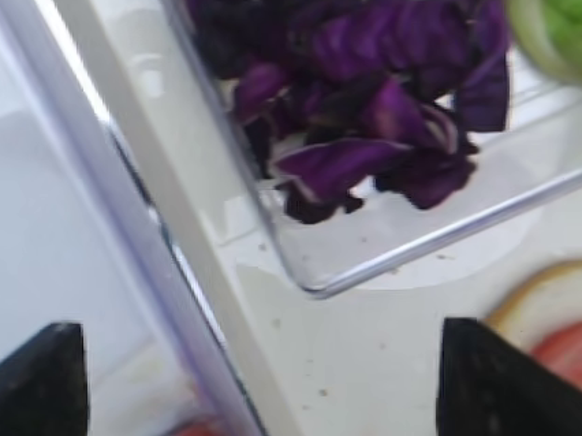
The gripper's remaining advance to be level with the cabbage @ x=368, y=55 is 95 millimetres.
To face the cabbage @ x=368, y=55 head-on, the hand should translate 31 millimetres to the right and 42 millimetres up.
